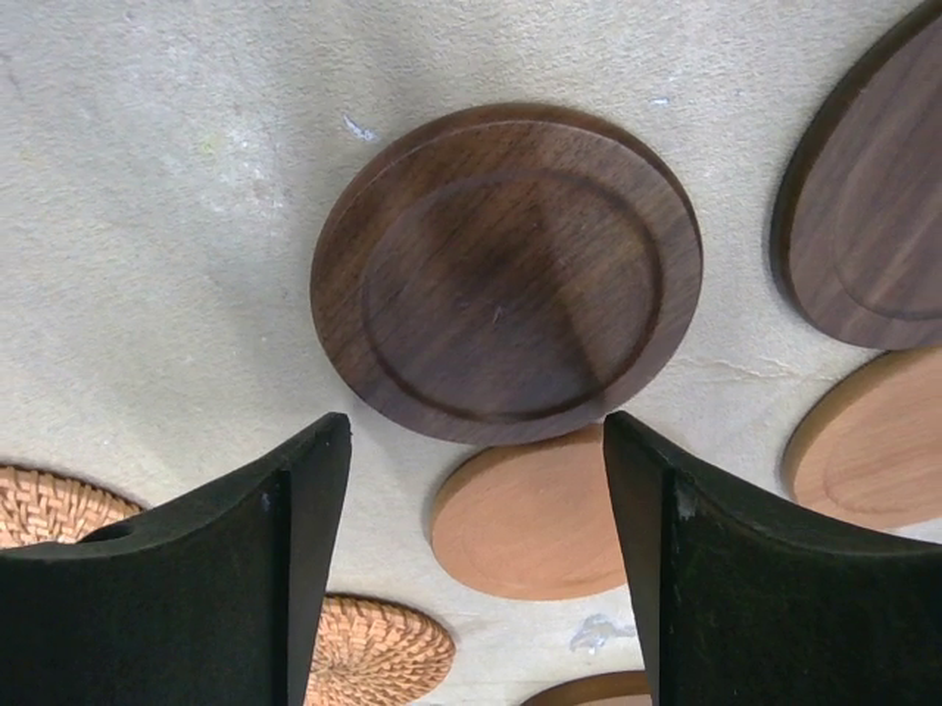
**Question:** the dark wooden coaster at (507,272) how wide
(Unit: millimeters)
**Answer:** 88 mm.

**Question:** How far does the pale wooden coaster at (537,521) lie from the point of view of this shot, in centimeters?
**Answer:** 18.8 cm.

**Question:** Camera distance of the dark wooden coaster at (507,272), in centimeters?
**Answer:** 12.8 cm.

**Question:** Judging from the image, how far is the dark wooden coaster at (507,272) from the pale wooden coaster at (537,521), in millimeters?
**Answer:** 94 mm.

